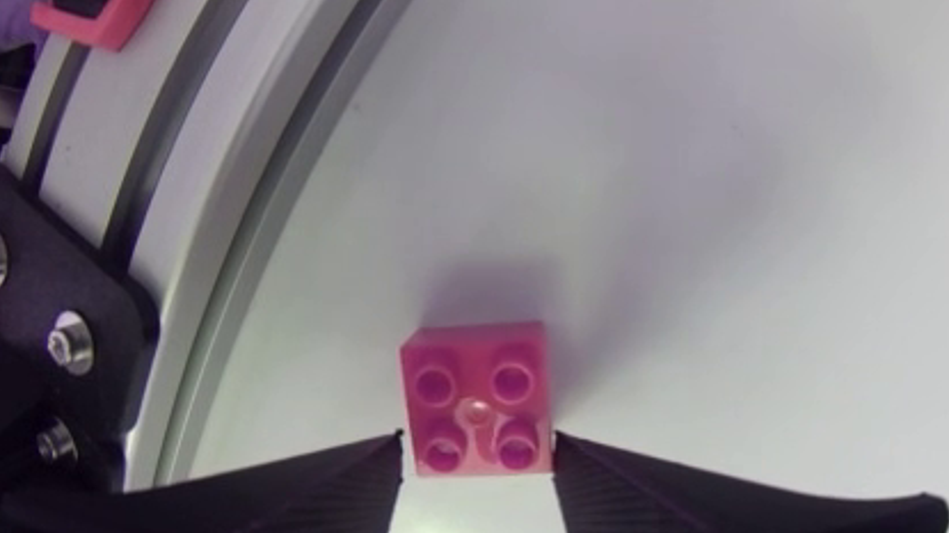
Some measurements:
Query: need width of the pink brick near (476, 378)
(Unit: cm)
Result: 3.5
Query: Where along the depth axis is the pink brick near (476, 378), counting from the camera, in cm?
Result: 13.0
